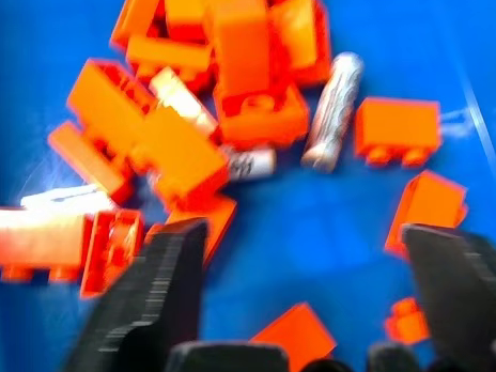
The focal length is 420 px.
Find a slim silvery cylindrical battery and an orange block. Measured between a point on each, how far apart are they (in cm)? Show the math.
Slim silvery cylindrical battery: pixel (336, 107), depth ≈ 16.0 cm
Orange block: pixel (394, 128), depth ≈ 16.1 cm
Offset in the image plane ≈ 2.4 cm
Depth offset = 16.1 - 16.0 = 0.1 cm
Distance = √(offset in the image plane² + depth offset²) = √(2.4² + 0.1²) = 2.4 cm
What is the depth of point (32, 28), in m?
0.161
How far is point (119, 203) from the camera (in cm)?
14.8
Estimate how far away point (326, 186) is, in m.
0.165
